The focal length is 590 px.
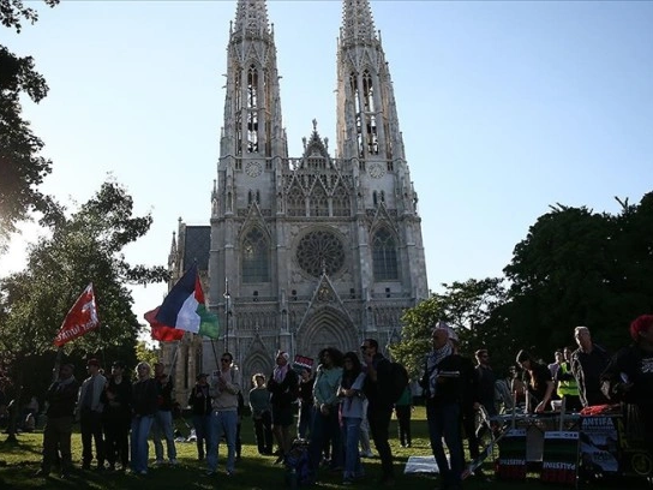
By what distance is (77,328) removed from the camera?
12910 mm

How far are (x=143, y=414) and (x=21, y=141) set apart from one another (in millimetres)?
7909

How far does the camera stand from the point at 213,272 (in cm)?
4459

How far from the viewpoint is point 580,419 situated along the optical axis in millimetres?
7094

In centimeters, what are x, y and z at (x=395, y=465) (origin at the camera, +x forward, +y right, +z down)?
(965, 113, 359)

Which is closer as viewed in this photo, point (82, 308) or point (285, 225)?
point (82, 308)

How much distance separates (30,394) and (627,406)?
42901 mm

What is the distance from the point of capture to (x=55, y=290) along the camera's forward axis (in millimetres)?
22512

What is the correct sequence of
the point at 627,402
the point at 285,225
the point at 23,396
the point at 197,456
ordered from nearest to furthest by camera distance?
the point at 627,402 → the point at 197,456 → the point at 23,396 → the point at 285,225

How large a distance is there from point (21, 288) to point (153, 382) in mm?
16084

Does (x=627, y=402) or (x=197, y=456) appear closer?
(x=627, y=402)

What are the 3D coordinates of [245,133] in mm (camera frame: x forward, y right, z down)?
(48448, -6548, -9003)

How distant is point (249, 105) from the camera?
1934 inches

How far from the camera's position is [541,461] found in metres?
7.41

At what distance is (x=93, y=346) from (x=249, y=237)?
22.8 m

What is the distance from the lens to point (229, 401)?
373 inches

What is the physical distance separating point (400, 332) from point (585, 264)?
777 inches

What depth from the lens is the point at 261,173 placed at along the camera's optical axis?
47.5 metres

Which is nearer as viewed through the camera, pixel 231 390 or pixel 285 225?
pixel 231 390

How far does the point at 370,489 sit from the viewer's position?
7238 millimetres

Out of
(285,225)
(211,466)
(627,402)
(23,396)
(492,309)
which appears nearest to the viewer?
(627,402)

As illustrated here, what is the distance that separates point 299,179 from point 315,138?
174 inches

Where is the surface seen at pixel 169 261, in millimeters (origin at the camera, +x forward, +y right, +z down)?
(64842, -16867, 1744)
